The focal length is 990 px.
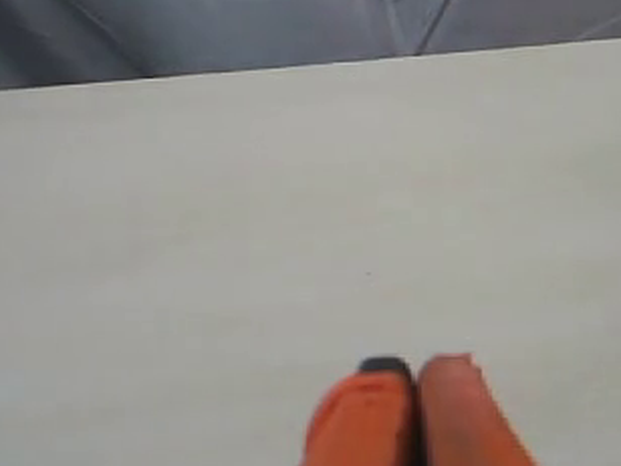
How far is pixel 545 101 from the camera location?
0.613 meters

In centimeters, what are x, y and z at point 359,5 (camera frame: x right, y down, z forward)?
(4.0, -18.8, 80.8)

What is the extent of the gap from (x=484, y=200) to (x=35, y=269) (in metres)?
0.229

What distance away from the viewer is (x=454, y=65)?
66.8 cm

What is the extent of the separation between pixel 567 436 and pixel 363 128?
0.272 meters

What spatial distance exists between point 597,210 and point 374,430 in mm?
434

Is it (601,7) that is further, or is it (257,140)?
(601,7)

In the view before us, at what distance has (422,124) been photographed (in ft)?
1.972

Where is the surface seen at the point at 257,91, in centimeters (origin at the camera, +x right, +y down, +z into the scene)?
(-3.5, -9.3, 65.5)

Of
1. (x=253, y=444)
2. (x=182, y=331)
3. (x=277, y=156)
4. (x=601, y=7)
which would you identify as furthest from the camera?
(x=601, y=7)

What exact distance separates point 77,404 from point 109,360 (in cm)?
2.7

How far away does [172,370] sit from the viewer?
432mm

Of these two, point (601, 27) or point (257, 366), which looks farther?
point (601, 27)

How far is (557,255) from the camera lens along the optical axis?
47.5 cm

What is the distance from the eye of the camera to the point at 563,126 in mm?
586

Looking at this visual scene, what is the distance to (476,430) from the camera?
0.096m

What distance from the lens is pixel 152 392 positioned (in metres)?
0.423

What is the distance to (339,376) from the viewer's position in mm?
419

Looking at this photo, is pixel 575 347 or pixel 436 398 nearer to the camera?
pixel 436 398

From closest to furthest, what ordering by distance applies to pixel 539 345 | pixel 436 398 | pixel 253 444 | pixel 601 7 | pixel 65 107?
pixel 436 398, pixel 253 444, pixel 539 345, pixel 65 107, pixel 601 7

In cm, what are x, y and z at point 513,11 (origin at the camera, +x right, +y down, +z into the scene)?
(17.0, -18.6, 81.2)

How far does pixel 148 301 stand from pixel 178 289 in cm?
1.5

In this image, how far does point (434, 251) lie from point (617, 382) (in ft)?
0.393
